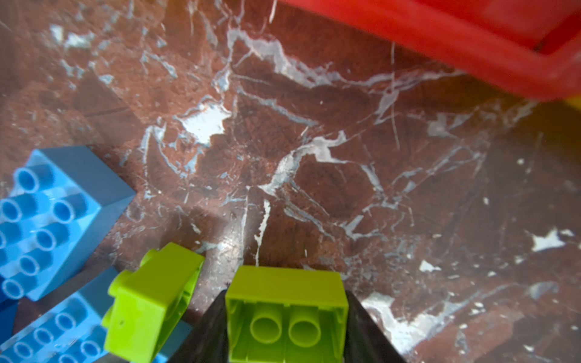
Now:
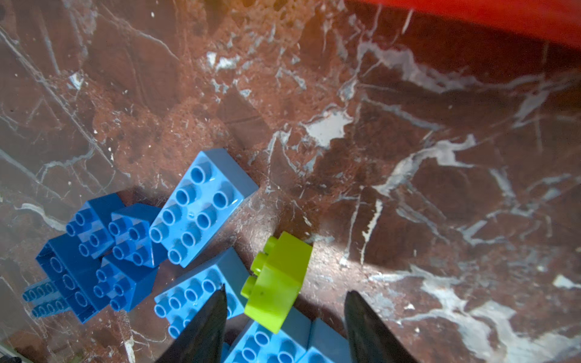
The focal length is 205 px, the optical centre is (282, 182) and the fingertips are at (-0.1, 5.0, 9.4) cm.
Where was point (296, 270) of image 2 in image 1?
[162, 289]
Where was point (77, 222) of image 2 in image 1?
out of view
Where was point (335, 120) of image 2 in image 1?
[212, 114]
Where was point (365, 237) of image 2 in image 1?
[257, 240]
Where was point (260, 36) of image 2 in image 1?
[116, 11]
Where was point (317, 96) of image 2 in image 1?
[191, 87]
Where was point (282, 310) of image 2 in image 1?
[148, 340]
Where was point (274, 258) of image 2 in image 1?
[135, 277]
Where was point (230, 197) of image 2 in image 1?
[80, 207]
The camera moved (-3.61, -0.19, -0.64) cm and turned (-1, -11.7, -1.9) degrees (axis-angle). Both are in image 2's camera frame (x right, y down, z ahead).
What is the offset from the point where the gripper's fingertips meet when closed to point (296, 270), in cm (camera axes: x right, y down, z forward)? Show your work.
Match in image 1: (162, 289)
Lens distortion: small
Corrected for the turn = (162, 289) rotated by (1, 11.7, 1.9) degrees = (211, 272)
Shift in x = 211 - 296 = -85 px
Pixels from centre = 211 - 282 = -71 px
Depth = (focal length * move right - pixels from centre * move ahead) / shift = (205 * (-3.61) - (-71) * (-0.64)) / (-85) = (-740.05 - 45.44) / (-85) = -785.49 / (-85) = 9.2 cm
Right of the camera ≈ 0.6 cm
Down from the camera ≈ 3.7 cm
Offset = (right, down, depth) - fingertips = (0.6, 3.7, 9.2) - (-0.1, 5.0, 9.4) = (0.7, -1.3, -0.2) cm
Between the fingers? maybe
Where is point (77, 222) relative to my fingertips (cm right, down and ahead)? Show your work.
Match in image 1: out of view, so can't triangulate
Depth ≈ 13.7 cm
Right of the camera ≈ -13.7 cm
Down from the camera ≈ 2.5 cm
Offset = (right, down, depth) - fingertips = (-13.7, 2.5, 13.7) - (-0.1, 5.0, 9.4) = (-13.6, -2.5, 4.3) cm
Between the fingers? no
